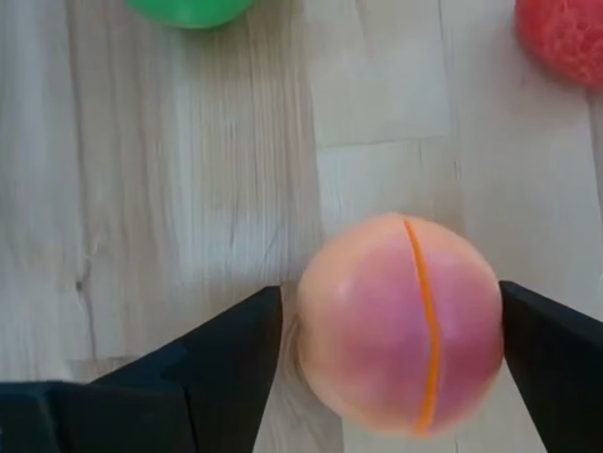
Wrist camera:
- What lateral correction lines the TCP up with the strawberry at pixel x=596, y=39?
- Right by 5.5 cm.
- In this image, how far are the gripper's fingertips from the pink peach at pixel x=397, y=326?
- About 1.4 cm.
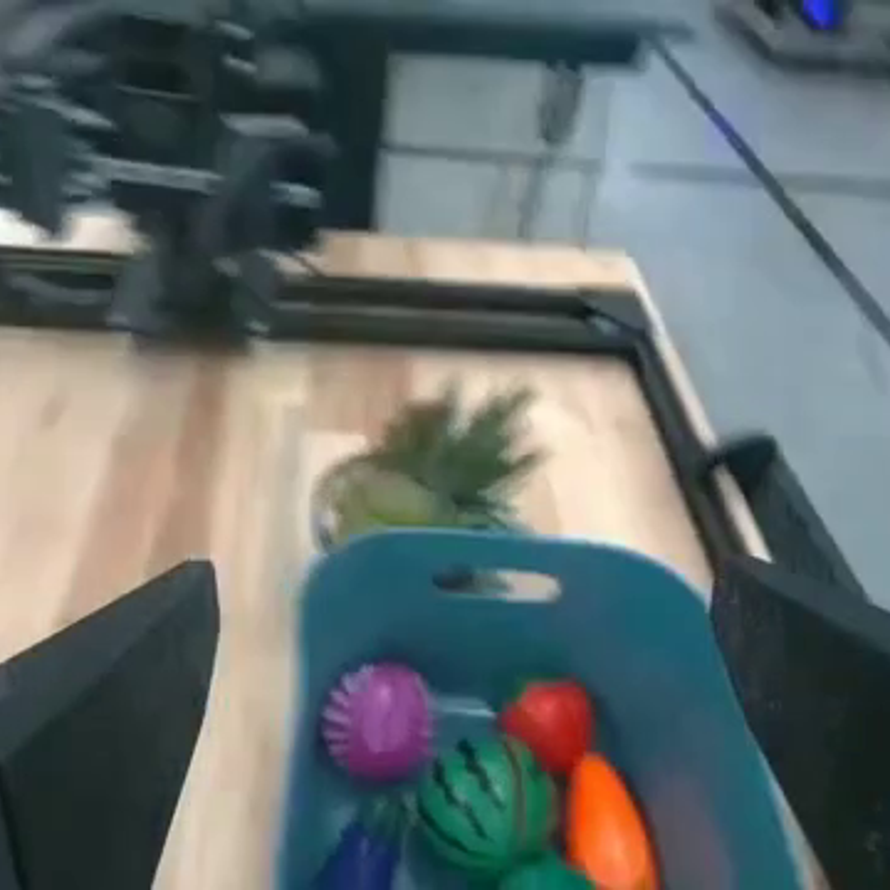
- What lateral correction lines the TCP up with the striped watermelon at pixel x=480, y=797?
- Right by 2.7 cm.
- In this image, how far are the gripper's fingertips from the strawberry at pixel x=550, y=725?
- About 30.7 cm.
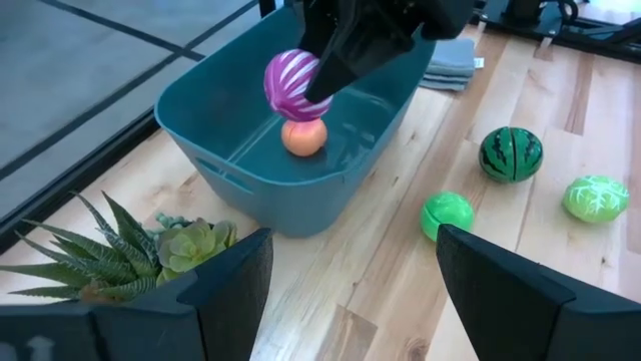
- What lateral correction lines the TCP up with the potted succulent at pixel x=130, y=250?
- Left by 14.0 cm.
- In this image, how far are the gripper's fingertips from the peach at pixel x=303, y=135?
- About 27.5 cm.
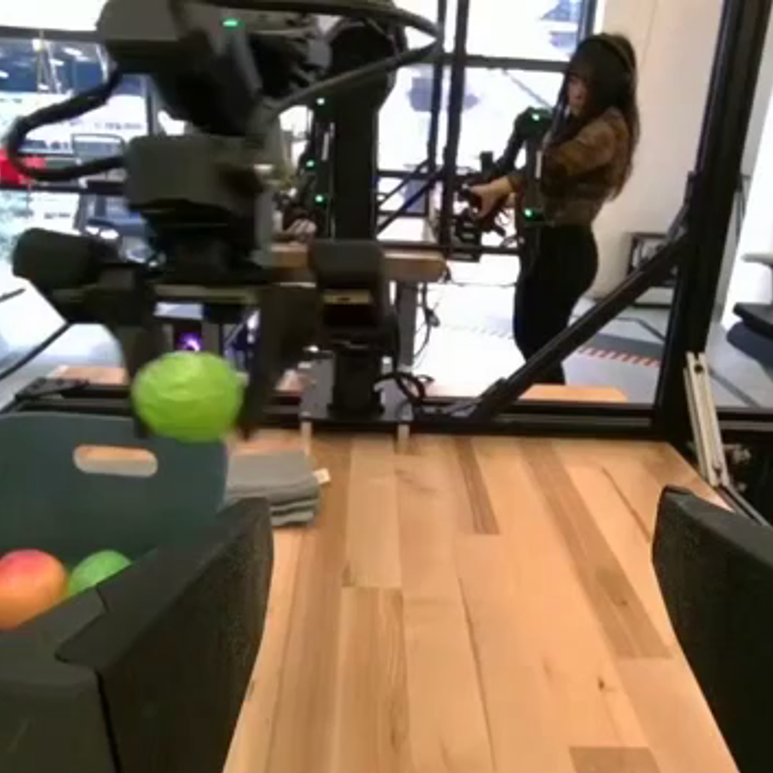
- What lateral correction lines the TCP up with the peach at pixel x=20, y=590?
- Left by 23.8 cm.
